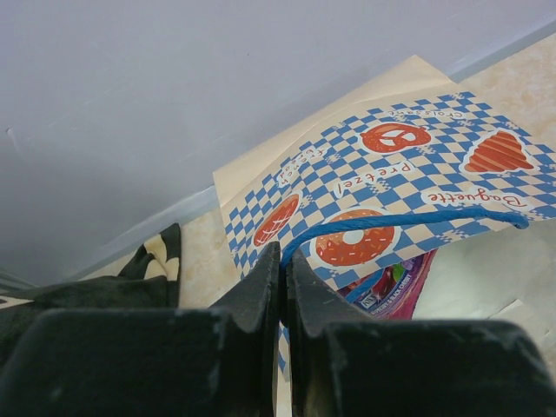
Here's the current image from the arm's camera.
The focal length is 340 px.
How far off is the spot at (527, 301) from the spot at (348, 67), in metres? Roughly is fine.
roughly 0.37 metres

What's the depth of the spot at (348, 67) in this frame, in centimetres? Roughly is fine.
roughly 48 centimetres

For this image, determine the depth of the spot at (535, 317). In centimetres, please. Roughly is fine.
roughly 36 centimetres

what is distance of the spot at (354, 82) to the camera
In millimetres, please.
roughly 501 millimetres

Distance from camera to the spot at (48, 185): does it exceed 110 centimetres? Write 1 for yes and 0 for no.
0

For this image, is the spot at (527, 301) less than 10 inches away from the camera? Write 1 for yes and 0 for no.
0

